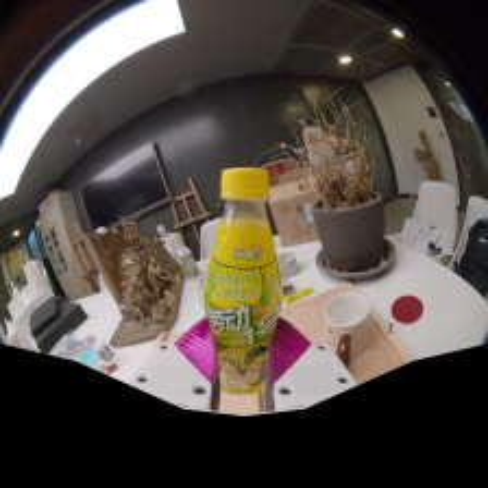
**Relative to the camera, what is the 3D location of the bottle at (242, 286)? Give three values in centimetres along the axes x right, y down, z forward.**
(-0.1, 2.2, 9.7)

**In centimetres, what is the displacement from the camera's optical center to the small cup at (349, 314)? Use the axes x right, y down, z forward.**
(20.6, 14.0, 31.2)

